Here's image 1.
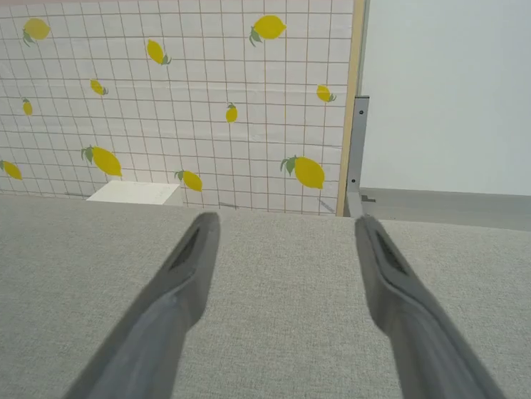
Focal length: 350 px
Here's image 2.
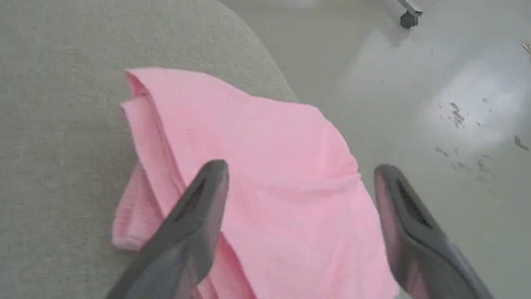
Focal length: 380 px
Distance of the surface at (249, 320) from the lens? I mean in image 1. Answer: About 29.2 centimeters.
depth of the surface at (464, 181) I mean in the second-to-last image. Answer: About 105.5 centimeters.
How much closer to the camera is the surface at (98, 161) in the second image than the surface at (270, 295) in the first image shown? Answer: 9.5 centimeters.
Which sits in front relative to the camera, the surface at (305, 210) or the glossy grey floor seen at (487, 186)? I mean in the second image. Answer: The surface at (305, 210).
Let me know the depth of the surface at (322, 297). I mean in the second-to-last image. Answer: About 31.2 centimeters.
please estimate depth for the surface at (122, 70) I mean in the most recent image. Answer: About 27.5 centimeters.
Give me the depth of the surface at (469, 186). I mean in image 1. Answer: About 106.1 centimeters.
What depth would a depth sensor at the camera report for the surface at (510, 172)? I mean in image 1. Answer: About 101.7 centimeters.
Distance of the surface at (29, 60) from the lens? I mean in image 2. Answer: About 25.1 centimeters.
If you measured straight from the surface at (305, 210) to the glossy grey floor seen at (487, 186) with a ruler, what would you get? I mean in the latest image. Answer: About 95.1 centimeters.
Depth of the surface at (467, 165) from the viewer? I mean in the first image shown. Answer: About 102.9 centimeters.
